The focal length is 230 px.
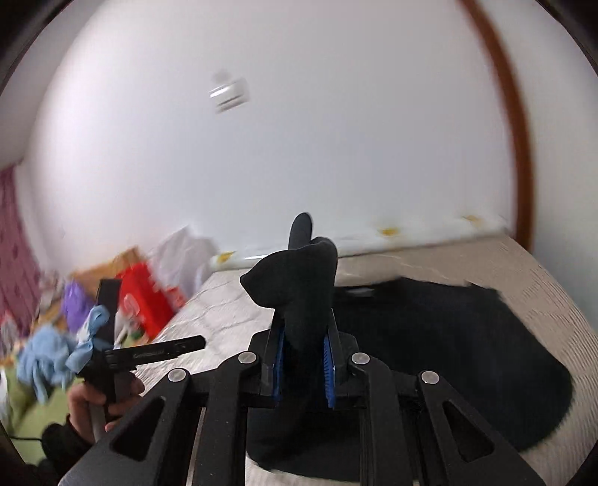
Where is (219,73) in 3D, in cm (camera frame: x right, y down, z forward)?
(-26.1, -57.0, 52.6)

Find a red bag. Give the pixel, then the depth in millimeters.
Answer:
(144, 299), 693 millimeters

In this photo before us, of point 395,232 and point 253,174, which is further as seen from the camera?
point 253,174

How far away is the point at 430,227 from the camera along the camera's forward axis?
528 millimetres

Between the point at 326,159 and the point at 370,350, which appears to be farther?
the point at 326,159

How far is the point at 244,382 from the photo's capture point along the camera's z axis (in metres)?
0.069

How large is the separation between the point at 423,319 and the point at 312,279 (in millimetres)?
281

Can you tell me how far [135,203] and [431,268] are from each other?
1.111m

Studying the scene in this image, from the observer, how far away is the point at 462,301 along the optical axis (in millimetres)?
300

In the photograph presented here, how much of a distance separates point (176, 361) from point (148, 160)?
0.774 m

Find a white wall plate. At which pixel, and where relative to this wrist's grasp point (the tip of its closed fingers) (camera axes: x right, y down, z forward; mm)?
(229,94), offset (-224, -524, 425)

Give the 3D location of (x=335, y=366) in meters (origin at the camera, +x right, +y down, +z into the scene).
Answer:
(0.012, 0.039, 0.076)

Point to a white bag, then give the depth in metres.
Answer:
[183,254], 0.727 metres

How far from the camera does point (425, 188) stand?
0.543 m

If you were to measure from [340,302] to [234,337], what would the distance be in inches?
8.02

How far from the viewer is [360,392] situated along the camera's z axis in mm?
66

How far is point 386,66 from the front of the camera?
434 mm

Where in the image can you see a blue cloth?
[45, 359]

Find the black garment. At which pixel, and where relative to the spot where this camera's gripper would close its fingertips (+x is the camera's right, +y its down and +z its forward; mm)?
(449, 351), offset (184, 86, 105)

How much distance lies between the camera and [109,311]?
0.614ft

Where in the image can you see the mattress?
(549,284)

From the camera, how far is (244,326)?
41.6cm

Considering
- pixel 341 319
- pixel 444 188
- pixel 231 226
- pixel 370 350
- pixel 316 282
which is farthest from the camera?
pixel 231 226
